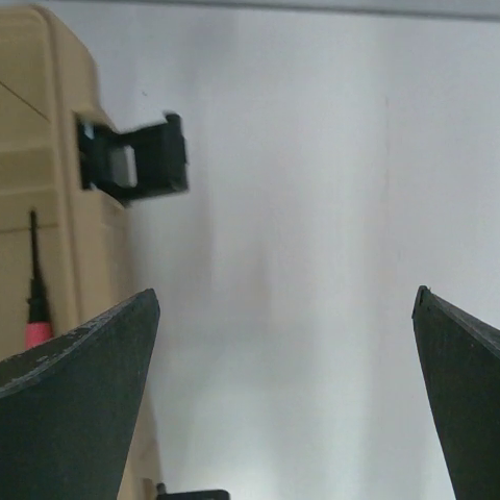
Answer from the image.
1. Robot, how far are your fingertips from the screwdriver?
0.352 m.
